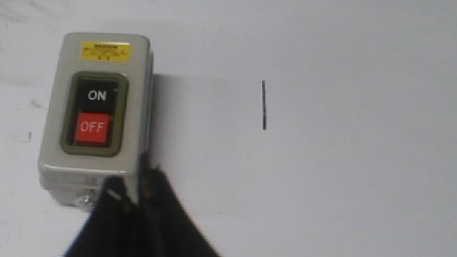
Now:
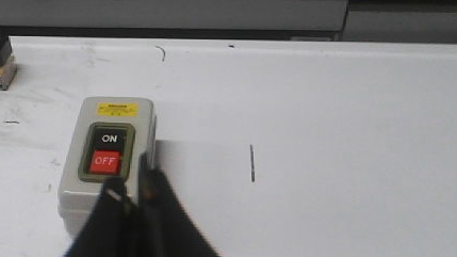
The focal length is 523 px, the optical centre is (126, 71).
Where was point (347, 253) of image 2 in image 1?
[368, 220]
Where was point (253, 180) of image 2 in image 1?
[264, 127]
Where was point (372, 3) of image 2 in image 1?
out of view
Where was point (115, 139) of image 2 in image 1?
[104, 96]
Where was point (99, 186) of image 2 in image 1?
[86, 161]
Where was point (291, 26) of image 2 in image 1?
out of view
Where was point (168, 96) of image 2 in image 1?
[166, 12]
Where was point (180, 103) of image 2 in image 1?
[180, 23]
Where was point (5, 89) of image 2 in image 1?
out of view
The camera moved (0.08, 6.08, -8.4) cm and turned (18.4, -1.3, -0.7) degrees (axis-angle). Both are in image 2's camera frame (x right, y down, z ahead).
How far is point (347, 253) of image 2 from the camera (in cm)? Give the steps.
In image 1: (368, 220)
Lens distortion: small
With the camera's turn undone = (368, 220) rotated by (-18.4, 1.3, 0.7) degrees = (421, 435)
Disparity in y = 435 - 253 = 182 px
Pixels from centre = 435 - 71 = 364 px
Depth = (focal length × move down - pixels from centre × move ahead) / disparity = (523 × 6.08 - 364 × (-8.4)) / 182 = (3179.84 - (-3057.6)) / 182 = 6237.44 / 182 = 34.3 cm
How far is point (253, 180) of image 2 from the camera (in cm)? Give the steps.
In image 1: (264, 127)
Lens distortion: small
With the camera's turn undone = (264, 127) rotated by (-18.4, 1.3, 0.7) degrees = (289, 313)
Disparity in y = 313 - 180 = 133 px
Pixels from centre = 313 - 71 = 242 px
Depth = (focal length × move down - pixels from centre × move ahead) / disparity = (523 × 6.08 - 242 × (-8.4)) / 133 = (3179.84 - (-2032.8)) / 133 = 5212.64 / 133 = 39.2 cm
